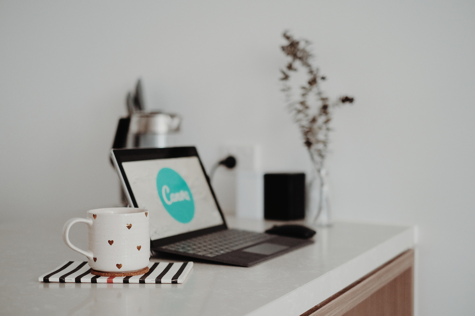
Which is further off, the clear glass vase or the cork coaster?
The clear glass vase.

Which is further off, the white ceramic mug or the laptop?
The laptop.

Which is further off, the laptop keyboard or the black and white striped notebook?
The laptop keyboard.

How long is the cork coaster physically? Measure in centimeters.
8.3 cm.

